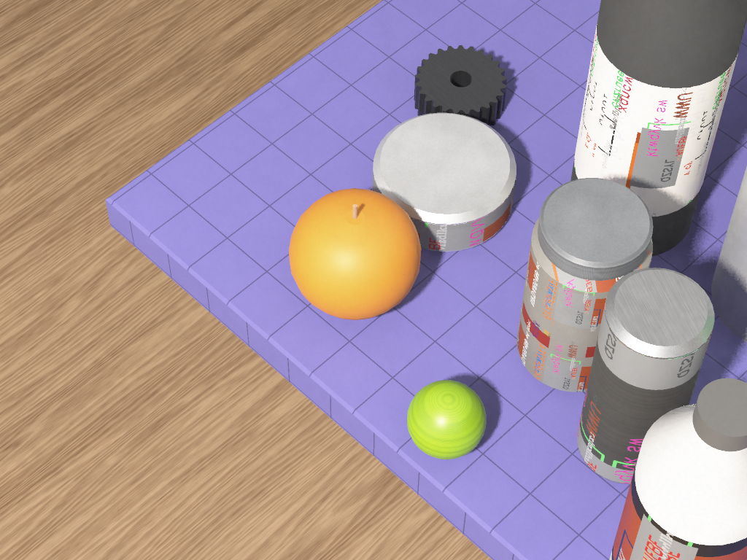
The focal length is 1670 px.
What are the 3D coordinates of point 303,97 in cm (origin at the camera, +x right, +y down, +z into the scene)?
(-4.5, -11.6, 106.2)

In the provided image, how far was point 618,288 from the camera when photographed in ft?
2.672

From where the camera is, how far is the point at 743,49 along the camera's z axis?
3.574ft

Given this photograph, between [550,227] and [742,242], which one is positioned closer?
[550,227]

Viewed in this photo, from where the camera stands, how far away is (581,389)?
92.7 centimetres

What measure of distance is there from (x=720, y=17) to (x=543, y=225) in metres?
0.136

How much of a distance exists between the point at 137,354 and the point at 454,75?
110.2 centimetres

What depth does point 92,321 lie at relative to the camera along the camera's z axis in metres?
2.099

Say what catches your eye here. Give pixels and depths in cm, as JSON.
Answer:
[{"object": "jar", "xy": [578, 275], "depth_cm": 84.6}]

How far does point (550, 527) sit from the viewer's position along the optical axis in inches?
34.97

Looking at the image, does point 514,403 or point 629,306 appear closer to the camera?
point 629,306

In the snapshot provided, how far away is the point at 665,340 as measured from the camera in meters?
0.797

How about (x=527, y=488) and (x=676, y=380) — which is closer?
(x=676, y=380)

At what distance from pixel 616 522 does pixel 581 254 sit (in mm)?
153

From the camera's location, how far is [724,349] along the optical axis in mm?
954

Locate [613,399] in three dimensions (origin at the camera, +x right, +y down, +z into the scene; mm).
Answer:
(121, 60, 840)

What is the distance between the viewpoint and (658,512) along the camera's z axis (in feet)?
2.528

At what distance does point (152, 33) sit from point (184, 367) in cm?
56.8
